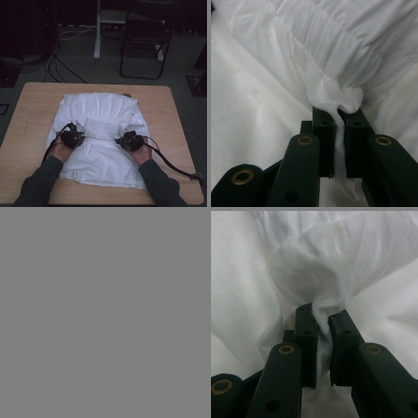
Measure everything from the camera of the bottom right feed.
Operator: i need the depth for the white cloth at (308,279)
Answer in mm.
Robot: 114
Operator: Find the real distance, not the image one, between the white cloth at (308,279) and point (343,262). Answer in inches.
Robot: 1.0
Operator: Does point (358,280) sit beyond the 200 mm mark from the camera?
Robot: nope
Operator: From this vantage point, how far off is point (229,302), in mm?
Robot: 126
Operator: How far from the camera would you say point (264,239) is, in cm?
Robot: 13.5
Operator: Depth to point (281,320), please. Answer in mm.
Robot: 118
